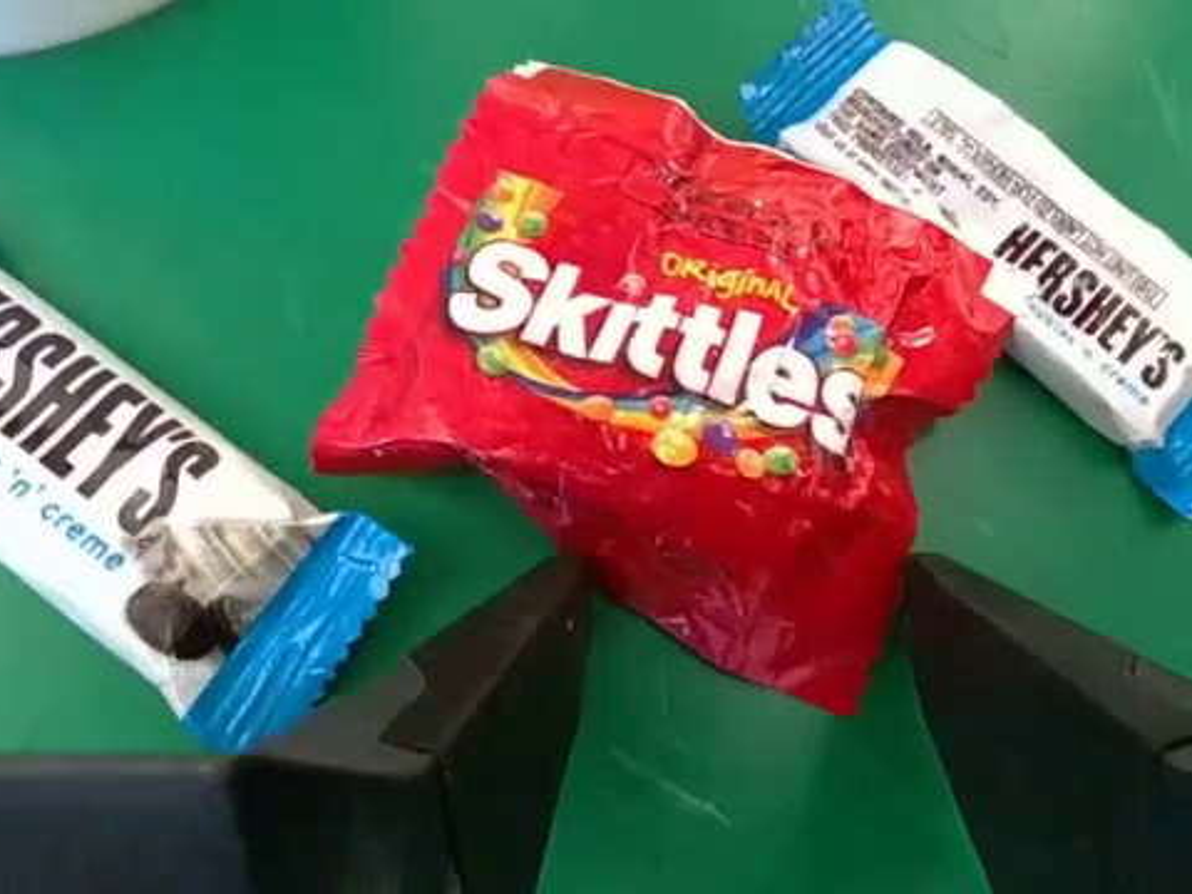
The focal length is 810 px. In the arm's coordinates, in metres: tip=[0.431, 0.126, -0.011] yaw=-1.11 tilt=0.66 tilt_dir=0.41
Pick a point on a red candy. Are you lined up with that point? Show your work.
Red candy: pixel (694, 408)
Where the gripper would land if lowered vertically: (755, 593)
Offset right in the image ≈ -0.009 m
Offset up in the image ≈ 0.018 m
Image right, in the arm's axes = (cos(yaw), sin(yaw)) = (cos(-1.11), sin(-1.11)) = (0.445, -0.896)
Image up, in the arm's axes = (-sin(yaw), cos(yaw)) = (0.896, 0.445)
Move = offset right × image right + offset up × image up = -0.009 × (0.445, -0.896) + 0.018 × (0.896, 0.445) = (0.012, 0.016) m
Goal = tip + move = (0.431, 0.126) + (0.012, 0.016) = (0.443, 0.142) m
Length of the move = √(0.012² + 0.016²) = 0.02000 m
Lined up (within 0.02 m)? 0.02000 ≥ 0.02, so no
